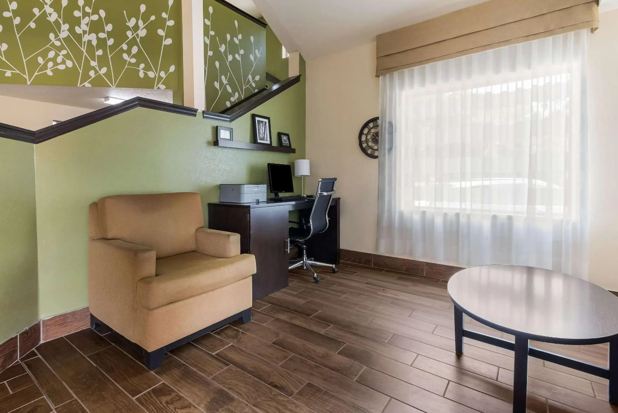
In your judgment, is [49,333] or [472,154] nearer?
[49,333]

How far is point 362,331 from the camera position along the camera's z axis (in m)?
2.16

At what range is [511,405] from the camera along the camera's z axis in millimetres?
1425

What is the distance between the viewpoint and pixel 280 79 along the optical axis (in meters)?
5.88

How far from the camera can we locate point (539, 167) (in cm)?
275

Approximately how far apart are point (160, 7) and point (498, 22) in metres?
3.44

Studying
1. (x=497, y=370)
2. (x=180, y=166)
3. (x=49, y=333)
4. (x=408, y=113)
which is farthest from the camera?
(x=408, y=113)

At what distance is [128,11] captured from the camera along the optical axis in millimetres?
3118

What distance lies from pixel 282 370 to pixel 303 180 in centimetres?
300

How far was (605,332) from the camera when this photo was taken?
1194 mm

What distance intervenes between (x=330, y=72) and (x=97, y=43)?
2.69 metres

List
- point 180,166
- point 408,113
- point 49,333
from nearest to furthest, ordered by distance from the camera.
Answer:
point 49,333, point 180,166, point 408,113

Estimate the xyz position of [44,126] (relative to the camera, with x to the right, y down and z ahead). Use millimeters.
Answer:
(-4093, -1243, 4565)

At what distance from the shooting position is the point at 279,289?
9.74 feet

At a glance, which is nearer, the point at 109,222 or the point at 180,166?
the point at 109,222

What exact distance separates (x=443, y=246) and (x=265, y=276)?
6.47 feet

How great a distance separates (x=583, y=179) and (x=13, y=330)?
4326 millimetres

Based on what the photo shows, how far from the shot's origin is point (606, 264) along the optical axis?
8.64 feet

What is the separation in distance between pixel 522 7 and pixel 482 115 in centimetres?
99

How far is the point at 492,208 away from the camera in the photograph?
2995 mm

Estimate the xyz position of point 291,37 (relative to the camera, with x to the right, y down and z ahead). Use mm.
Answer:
(-233, -2264, 3968)

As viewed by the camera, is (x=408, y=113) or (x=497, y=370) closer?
(x=497, y=370)

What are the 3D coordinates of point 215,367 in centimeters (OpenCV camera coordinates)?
(-54, 93, 171)
